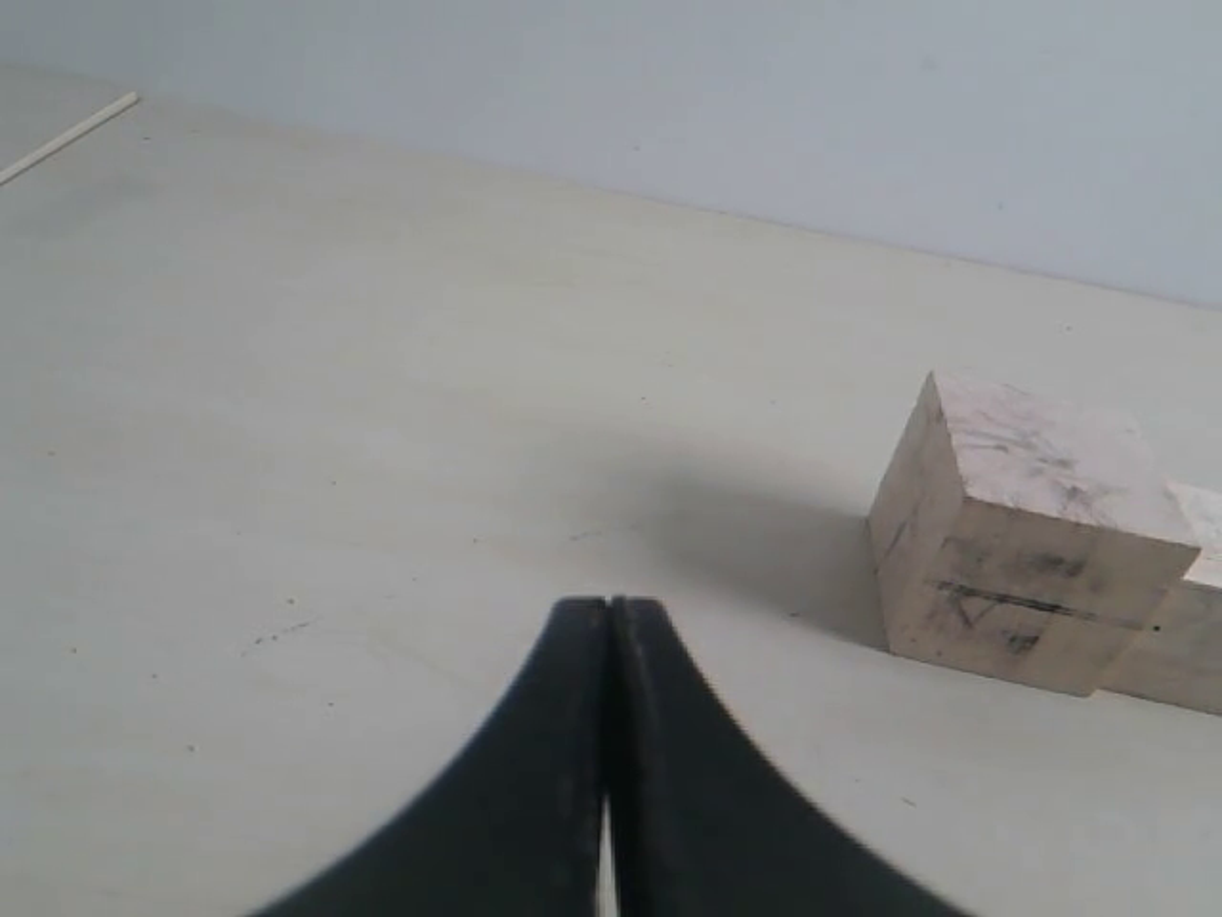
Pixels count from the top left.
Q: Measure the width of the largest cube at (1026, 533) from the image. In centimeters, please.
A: Around 10.8cm across.
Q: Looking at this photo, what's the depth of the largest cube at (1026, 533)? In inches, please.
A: Maybe 12.0in.
